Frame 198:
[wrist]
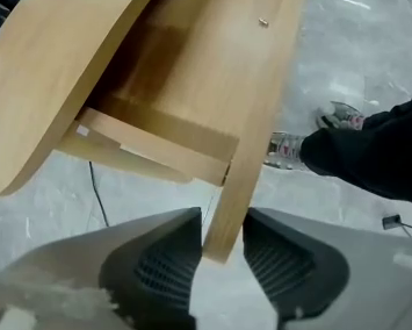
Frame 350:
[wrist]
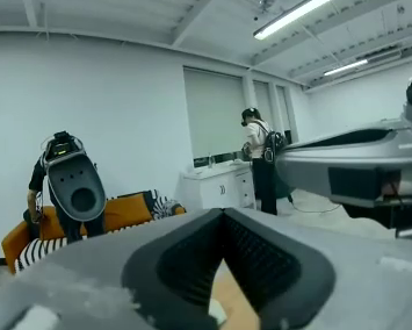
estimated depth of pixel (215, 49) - 256 cm
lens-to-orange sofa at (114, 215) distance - 175 cm
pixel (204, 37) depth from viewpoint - 224 cm
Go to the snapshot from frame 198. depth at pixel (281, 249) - 8 cm
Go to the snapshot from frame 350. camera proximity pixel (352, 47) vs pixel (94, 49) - pixel (94, 49)
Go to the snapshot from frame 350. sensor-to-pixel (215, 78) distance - 291 cm
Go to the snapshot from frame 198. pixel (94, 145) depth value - 19 cm
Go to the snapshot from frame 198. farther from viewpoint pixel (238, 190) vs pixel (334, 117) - pixel (334, 117)
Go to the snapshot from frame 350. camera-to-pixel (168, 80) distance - 233 cm
